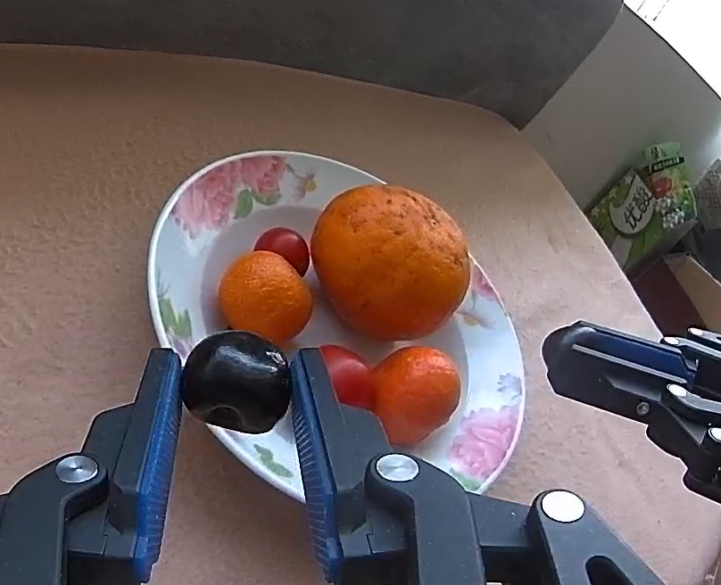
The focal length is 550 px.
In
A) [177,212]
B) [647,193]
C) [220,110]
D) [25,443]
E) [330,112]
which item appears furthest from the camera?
[647,193]

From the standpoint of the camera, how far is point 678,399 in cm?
16.0

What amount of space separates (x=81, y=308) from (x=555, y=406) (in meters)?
0.252

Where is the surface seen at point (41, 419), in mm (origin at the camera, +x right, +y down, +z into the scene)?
(-102, 46, 156)

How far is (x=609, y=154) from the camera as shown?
0.720 metres

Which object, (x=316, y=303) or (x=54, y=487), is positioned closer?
(x=54, y=487)

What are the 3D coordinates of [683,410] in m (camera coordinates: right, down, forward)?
(0.109, 0.041, 0.157)

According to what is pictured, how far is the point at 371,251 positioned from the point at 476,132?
0.285 meters

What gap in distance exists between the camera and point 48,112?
0.226 meters

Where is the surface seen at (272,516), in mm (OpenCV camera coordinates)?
(-27, 80, 181)

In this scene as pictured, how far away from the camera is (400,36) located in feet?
1.186

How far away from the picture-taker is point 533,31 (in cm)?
41.5

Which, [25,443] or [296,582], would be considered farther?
[296,582]

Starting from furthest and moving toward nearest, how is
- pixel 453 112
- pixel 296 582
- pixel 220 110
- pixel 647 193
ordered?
pixel 647 193 → pixel 453 112 → pixel 220 110 → pixel 296 582

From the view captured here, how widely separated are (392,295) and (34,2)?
0.700 feet

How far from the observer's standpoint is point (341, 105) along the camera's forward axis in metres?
0.357

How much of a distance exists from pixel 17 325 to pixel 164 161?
0.388 ft

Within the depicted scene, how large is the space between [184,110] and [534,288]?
25.2cm

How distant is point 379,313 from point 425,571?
0.159 m

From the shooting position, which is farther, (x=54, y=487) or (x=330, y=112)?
(x=330, y=112)

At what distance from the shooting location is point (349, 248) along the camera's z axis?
0.216 m

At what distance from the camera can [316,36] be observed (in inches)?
12.80

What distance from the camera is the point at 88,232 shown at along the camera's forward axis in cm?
20.7
